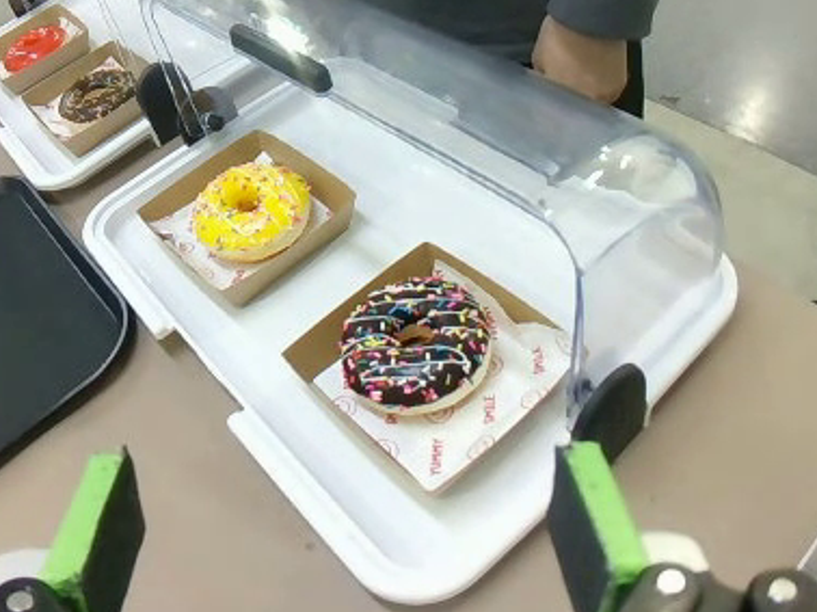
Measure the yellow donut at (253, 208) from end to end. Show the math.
Physical span: about 9.1 cm
Opposite edges: (195, 213), (310, 213)
Apparent span = 310 - 195 = 115 px
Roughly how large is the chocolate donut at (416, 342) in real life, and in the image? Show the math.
Physical span: about 8.8 cm
Opposite edges: (342, 344), (489, 344)
Apparent span = 489 - 342 = 147 px
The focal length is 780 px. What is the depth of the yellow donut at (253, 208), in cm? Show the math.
Depth = focal length * physical span / apparent span = 780 * 9.1 / 115 = 61.7 cm
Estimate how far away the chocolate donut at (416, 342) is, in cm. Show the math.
Depth = focal length * physical span / apparent span = 780 * 8.8 / 147 = 46.7 cm
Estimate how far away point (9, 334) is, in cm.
61.7
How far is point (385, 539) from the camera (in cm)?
40.6
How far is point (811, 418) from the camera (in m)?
0.383
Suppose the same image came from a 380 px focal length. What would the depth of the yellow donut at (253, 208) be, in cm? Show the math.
Depth = focal length * physical span / apparent span = 380 * 9.1 / 115 = 30.1 cm
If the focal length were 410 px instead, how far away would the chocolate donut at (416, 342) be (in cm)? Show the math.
Depth = focal length * physical span / apparent span = 410 * 8.8 / 147 = 24.5 cm
